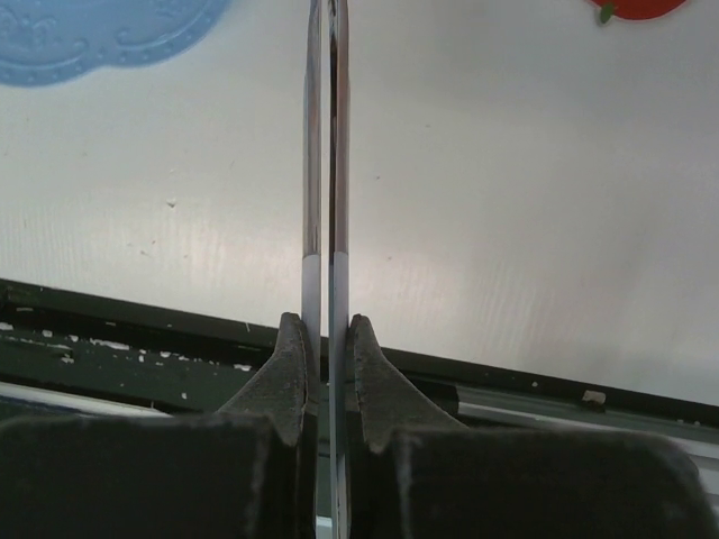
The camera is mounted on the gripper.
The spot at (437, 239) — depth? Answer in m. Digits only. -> 0.286
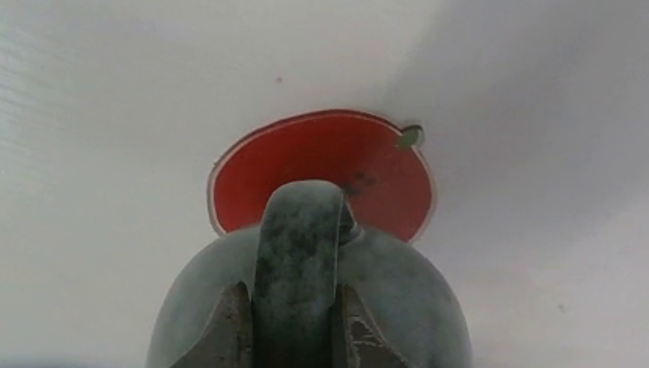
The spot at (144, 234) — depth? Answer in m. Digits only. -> 0.249
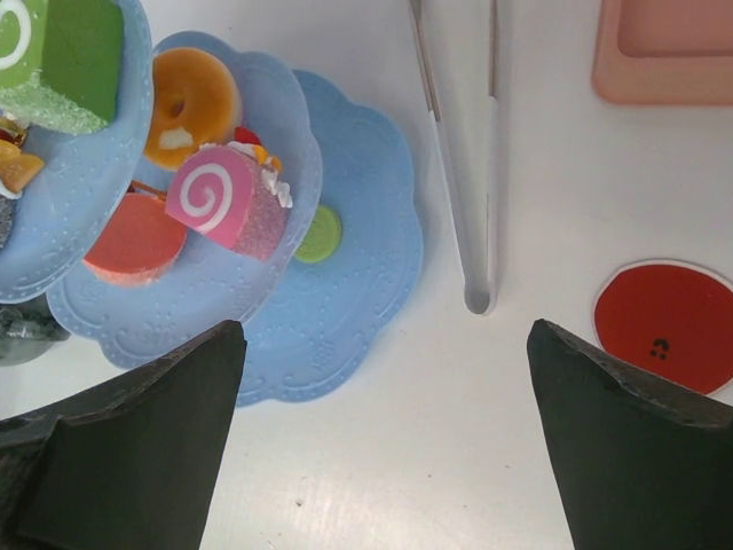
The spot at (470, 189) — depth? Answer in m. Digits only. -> 0.345
